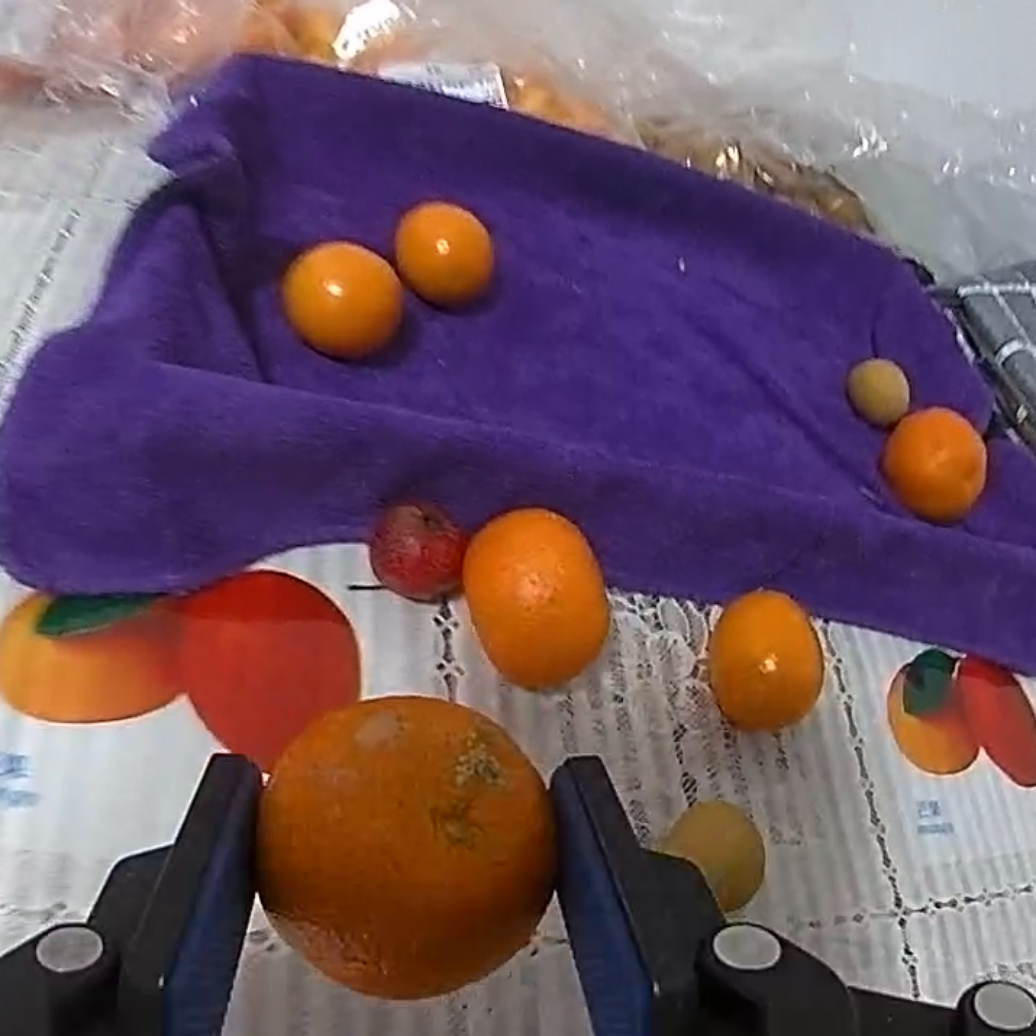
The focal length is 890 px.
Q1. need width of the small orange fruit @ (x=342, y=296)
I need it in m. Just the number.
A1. 0.03

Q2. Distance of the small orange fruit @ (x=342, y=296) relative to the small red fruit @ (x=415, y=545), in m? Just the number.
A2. 0.08

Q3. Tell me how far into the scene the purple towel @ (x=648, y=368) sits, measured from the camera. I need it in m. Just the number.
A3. 0.30

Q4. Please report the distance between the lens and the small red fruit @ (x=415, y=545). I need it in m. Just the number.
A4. 0.21

